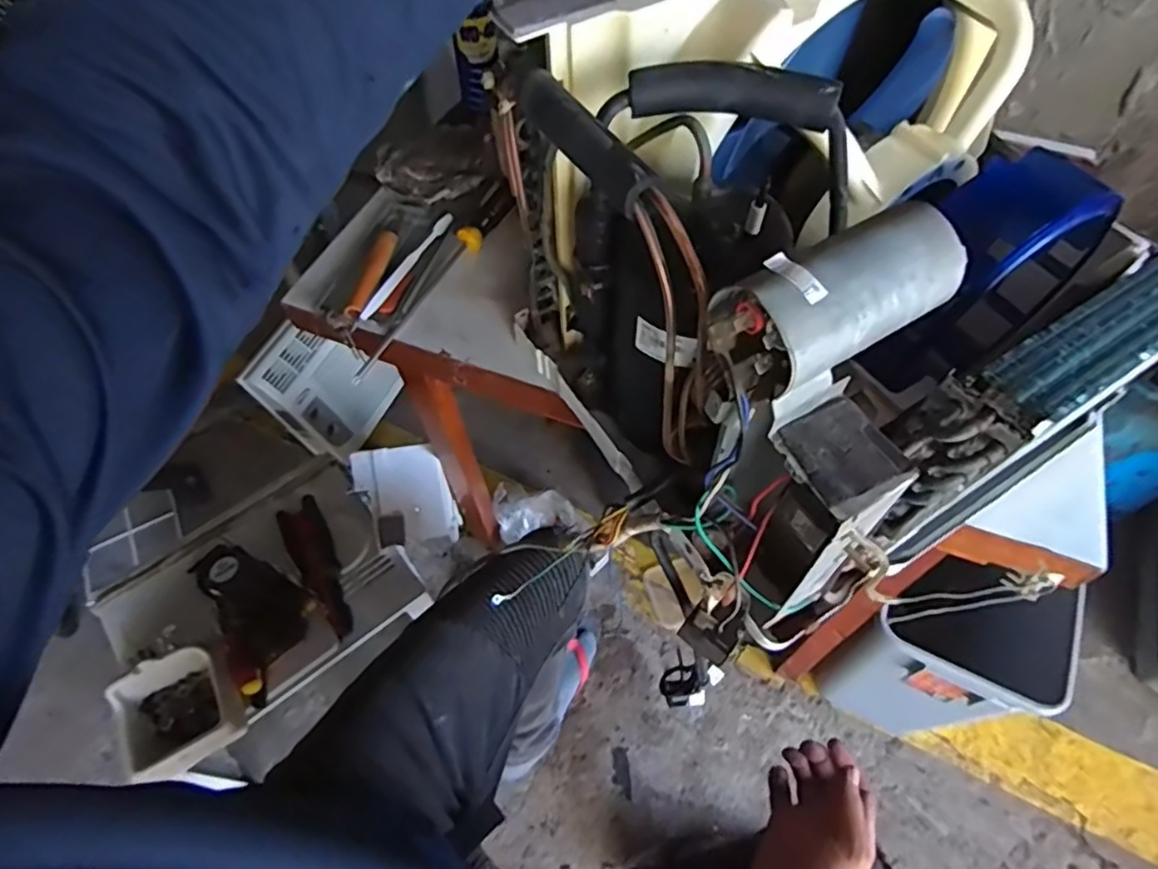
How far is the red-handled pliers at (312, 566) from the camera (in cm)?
100.0
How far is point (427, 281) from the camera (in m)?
0.64
